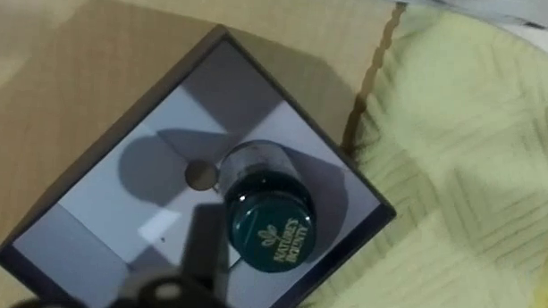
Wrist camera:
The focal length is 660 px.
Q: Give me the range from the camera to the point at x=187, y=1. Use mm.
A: 392 mm
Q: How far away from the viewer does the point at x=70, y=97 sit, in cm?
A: 39.7 cm
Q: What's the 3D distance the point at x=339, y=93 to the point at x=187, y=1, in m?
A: 0.109 m
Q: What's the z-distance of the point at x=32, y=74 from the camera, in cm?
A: 39.2 cm
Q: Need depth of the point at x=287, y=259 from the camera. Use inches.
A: 12.6 in
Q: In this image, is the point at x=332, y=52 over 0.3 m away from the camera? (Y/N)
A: Y
